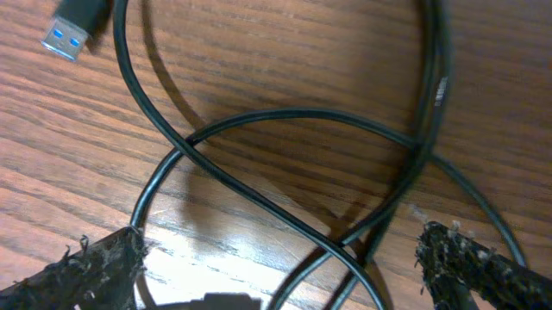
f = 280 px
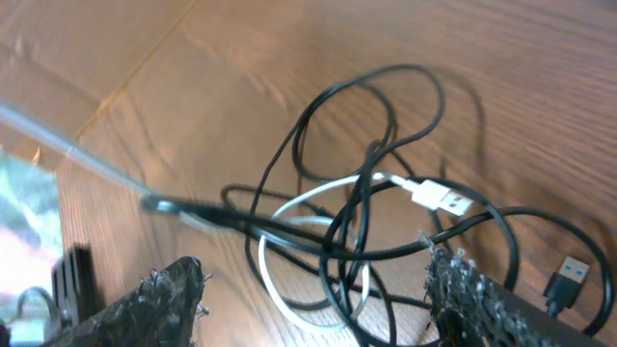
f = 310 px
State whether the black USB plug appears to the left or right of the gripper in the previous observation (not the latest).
left
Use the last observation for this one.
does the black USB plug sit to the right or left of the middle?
right
